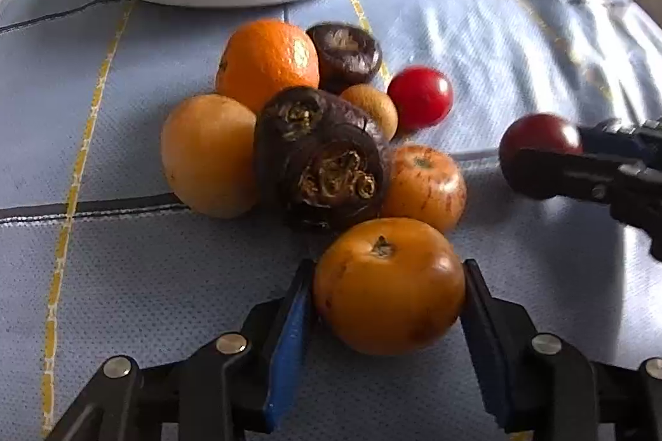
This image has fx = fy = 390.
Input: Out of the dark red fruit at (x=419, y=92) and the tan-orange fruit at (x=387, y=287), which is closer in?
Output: the tan-orange fruit
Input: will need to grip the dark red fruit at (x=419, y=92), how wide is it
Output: About 2.8 cm.
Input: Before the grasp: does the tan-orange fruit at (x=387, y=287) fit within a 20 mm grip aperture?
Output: No
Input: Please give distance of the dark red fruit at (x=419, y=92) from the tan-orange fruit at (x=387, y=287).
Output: It's about 10.3 cm.
